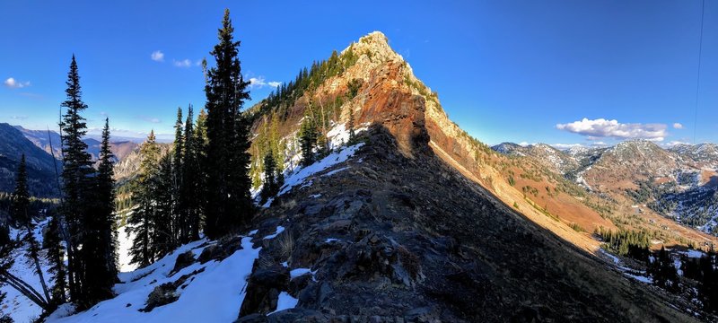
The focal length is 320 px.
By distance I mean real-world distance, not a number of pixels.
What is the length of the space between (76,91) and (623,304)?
37.1 metres

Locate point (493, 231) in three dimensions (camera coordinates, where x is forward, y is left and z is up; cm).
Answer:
(2070, -865, -448)

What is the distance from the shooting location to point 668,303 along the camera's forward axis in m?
28.3

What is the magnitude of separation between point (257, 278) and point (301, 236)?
370 centimetres

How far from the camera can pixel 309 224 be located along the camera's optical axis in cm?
1409

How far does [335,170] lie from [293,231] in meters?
15.5

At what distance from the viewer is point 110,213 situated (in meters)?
30.4

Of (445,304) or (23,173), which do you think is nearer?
(445,304)

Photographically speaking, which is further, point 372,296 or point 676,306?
point 676,306

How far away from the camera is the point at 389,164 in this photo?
1351 inches

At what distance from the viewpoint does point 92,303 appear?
16000mm

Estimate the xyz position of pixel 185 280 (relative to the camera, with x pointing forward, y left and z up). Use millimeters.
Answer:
(13016, 7038, -4820)

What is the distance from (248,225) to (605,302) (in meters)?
19.5

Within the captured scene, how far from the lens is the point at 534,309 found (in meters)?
9.60

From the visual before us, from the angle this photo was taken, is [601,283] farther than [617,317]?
Yes

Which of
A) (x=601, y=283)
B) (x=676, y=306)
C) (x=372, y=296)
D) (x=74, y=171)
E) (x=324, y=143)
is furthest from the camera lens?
(x=324, y=143)

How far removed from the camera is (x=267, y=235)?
15.1 meters

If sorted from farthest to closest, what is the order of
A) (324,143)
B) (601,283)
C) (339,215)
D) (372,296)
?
(324,143), (601,283), (339,215), (372,296)

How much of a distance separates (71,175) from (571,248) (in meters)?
61.9

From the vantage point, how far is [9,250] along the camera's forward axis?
18.2m

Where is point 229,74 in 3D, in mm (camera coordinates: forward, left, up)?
(25156, 10159, 6854)

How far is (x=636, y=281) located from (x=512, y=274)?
132 ft

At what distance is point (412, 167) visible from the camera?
1489 inches
